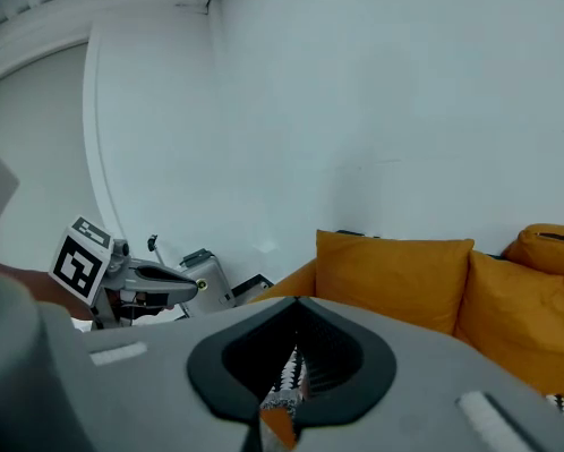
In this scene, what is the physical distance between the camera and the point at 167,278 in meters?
0.24

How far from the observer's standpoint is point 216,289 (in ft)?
3.60

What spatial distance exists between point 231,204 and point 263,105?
2.440 ft

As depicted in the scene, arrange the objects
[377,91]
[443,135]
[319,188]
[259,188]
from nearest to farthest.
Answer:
[443,135] → [377,91] → [319,188] → [259,188]

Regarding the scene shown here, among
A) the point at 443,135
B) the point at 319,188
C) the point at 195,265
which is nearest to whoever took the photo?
the point at 443,135

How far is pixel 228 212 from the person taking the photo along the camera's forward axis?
1.31 metres

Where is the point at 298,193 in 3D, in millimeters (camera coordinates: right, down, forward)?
(88, -179, 915)

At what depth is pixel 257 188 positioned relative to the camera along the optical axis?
1227 millimetres

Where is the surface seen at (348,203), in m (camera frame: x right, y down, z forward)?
(0.283, -0.097, 0.693)

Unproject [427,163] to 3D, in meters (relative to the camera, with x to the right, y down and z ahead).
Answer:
(0.441, -0.191, 0.396)

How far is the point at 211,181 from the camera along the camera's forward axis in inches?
47.75

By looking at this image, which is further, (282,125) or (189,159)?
(189,159)

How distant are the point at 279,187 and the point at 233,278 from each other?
0.87 meters

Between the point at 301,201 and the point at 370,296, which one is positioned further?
the point at 301,201

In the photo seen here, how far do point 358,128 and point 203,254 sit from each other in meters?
1.18

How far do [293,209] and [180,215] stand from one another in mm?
801

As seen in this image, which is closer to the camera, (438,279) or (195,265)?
(438,279)

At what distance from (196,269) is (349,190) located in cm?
98.1

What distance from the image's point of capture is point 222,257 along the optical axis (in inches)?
52.86

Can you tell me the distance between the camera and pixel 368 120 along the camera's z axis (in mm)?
492

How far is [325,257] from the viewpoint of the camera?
0.64 m

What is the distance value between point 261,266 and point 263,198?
0.65 metres

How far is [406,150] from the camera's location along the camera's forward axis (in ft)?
1.43
